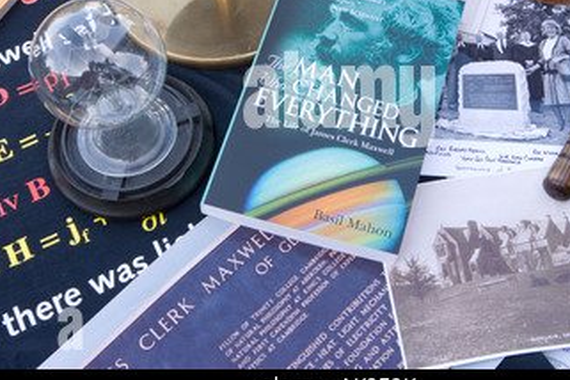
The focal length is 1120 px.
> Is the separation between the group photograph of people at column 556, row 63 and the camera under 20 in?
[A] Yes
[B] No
B
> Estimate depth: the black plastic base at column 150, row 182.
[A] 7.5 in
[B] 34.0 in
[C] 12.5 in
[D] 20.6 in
B
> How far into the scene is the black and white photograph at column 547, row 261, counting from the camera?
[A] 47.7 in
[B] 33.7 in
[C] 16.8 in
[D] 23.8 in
B
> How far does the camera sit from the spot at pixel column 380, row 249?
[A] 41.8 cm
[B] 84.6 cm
B
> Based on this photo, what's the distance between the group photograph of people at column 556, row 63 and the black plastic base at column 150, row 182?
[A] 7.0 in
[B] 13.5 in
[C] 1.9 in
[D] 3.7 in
B
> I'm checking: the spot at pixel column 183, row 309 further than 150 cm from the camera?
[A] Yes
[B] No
B
